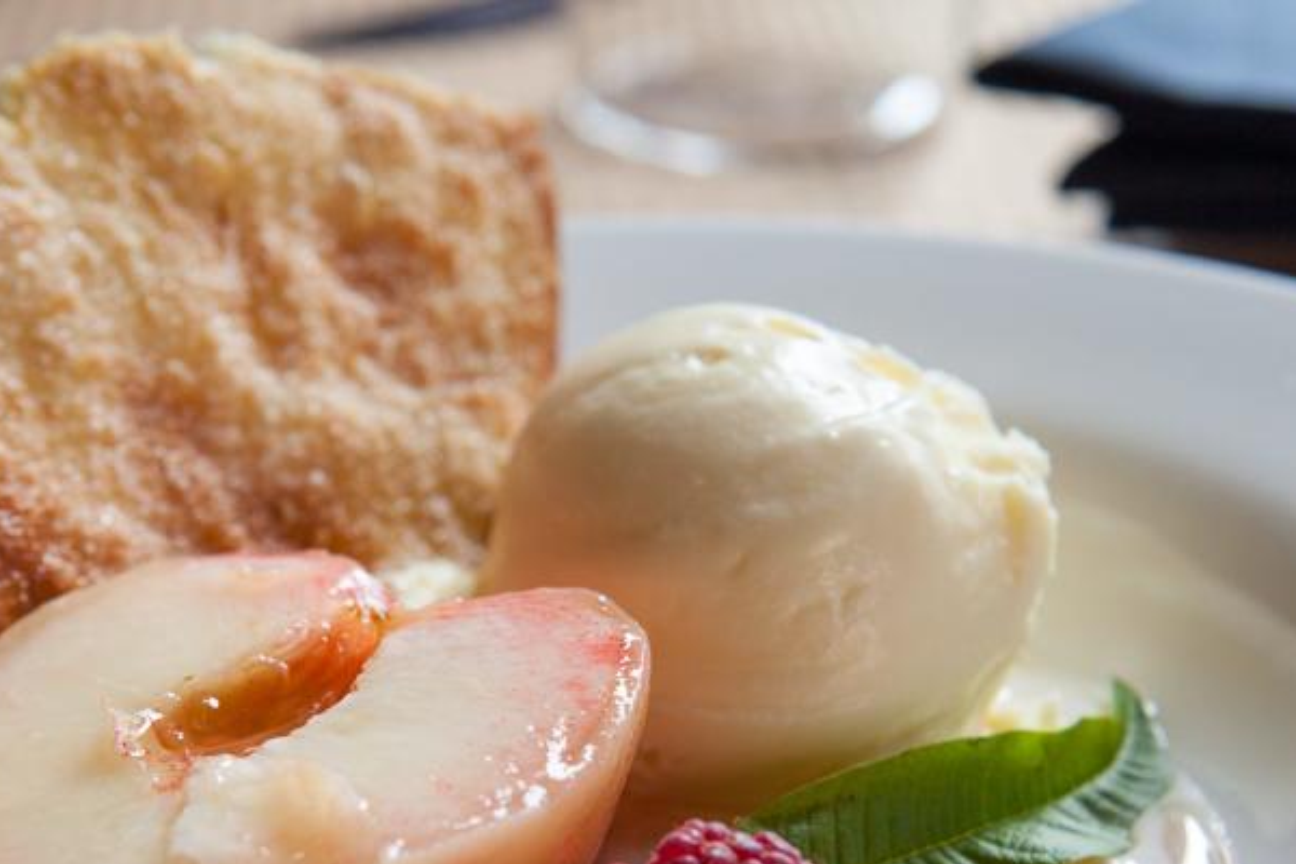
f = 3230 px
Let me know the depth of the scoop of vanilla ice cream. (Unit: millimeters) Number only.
313
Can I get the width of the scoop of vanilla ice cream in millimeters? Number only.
53
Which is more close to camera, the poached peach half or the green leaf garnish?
poached peach half
